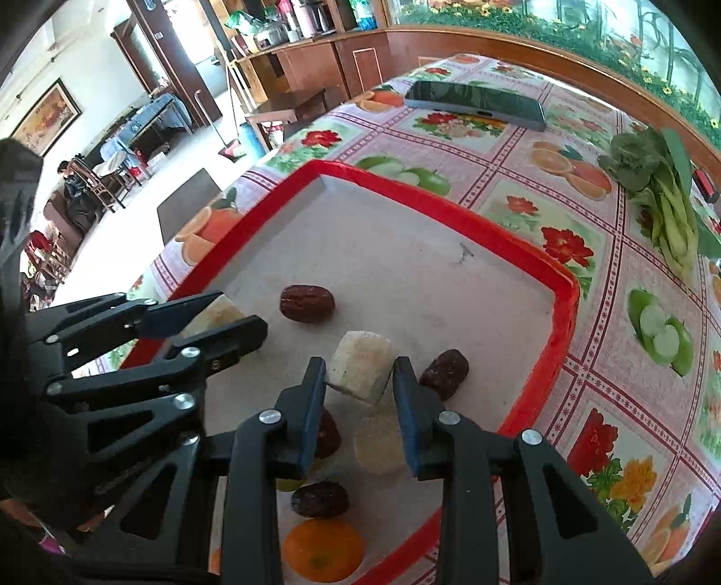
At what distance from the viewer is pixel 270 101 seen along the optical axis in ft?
3.852

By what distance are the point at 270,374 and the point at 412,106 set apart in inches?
11.93

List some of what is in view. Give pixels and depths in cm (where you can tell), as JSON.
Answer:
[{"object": "orange", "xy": [322, 549]}, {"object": "dark date", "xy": [320, 500], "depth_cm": 9.8}, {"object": "whiter sugarcane chunk", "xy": [361, 374], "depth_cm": 10.8}]

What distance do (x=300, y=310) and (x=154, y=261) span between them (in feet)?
0.609

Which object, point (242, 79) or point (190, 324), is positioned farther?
point (242, 79)

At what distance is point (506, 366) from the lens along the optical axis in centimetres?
12.3

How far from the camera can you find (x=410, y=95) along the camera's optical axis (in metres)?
0.255

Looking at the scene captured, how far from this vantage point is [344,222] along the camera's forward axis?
18.8 centimetres

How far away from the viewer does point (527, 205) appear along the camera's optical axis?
168 millimetres

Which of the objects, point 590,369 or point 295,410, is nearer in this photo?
point 295,410

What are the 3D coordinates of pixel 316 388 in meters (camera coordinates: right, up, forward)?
(-0.015, -0.033, 0.095)

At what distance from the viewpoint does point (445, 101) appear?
0.240 metres

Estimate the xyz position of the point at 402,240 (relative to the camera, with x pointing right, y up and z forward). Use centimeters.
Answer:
(2.9, 3.6, 17.1)

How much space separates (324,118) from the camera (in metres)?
0.267

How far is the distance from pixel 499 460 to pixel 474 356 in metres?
0.071

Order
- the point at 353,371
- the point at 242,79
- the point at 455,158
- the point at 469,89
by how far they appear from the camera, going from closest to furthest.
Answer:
the point at 353,371 < the point at 455,158 < the point at 469,89 < the point at 242,79

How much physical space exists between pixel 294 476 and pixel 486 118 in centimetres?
33.3

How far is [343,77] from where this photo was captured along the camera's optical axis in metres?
0.998
